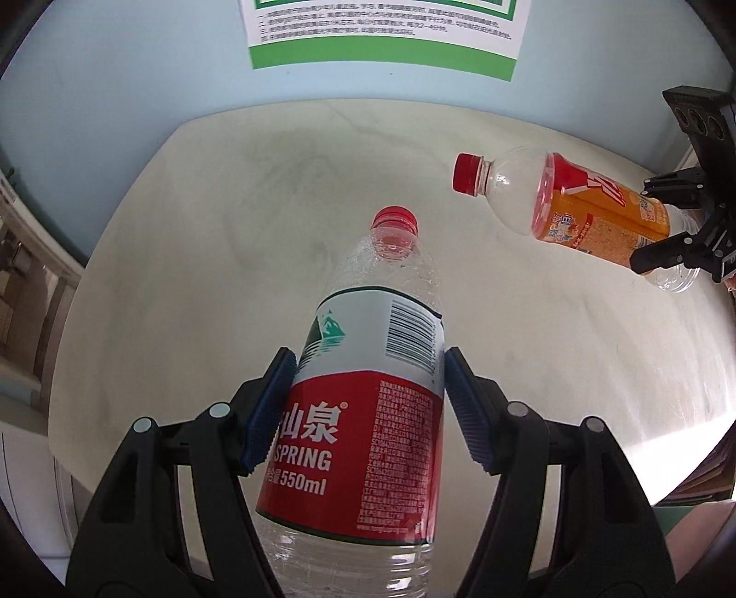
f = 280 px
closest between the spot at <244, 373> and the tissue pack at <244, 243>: Can't see any tissue pack
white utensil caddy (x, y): No white utensil caddy visible
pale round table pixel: <229, 239>
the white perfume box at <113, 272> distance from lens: Not in the image
